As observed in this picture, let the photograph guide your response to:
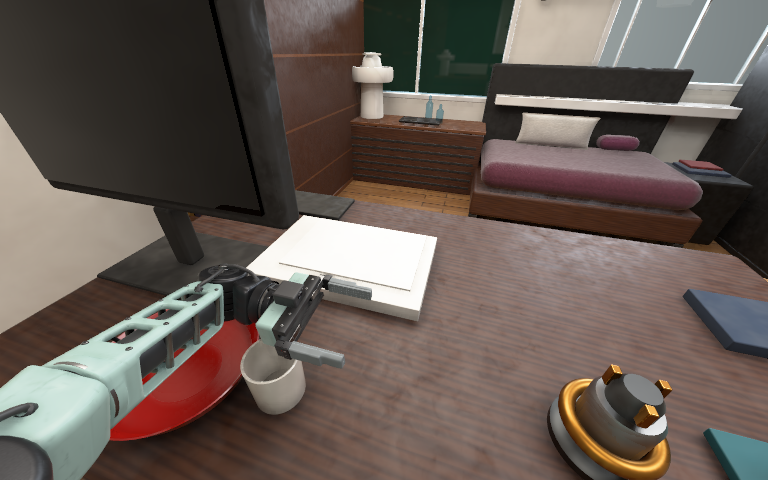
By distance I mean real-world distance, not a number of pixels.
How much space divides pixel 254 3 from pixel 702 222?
3142mm

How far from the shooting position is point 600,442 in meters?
0.38

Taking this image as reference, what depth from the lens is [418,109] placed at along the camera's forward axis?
3129mm

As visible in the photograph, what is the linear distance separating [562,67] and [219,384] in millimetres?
3258

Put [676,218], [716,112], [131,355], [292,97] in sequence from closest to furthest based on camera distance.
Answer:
[131,355]
[292,97]
[676,218]
[716,112]

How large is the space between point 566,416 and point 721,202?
2787 mm

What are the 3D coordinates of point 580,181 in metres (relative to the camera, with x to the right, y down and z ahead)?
(1.438, -0.428, 2.097)

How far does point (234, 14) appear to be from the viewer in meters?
0.39

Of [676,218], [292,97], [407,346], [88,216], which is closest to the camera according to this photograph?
[407,346]

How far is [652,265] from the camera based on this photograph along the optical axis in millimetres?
810

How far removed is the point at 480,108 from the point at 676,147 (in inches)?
72.05

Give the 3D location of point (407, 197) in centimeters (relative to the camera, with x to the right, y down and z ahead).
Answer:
(23.6, -42.8, 288.4)

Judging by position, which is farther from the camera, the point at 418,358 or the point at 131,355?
the point at 418,358

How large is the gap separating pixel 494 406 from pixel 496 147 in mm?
2517

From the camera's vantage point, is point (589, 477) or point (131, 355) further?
point (589, 477)

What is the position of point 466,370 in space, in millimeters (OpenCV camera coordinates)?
(153, 242, 533)

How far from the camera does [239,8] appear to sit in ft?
1.27

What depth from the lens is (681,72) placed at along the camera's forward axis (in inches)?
91.48

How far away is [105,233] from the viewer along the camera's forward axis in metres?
1.45

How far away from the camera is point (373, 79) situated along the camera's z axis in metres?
2.65

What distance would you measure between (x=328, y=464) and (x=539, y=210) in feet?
7.62

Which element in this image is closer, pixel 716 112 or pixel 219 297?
pixel 219 297

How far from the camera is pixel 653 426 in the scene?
0.35 metres
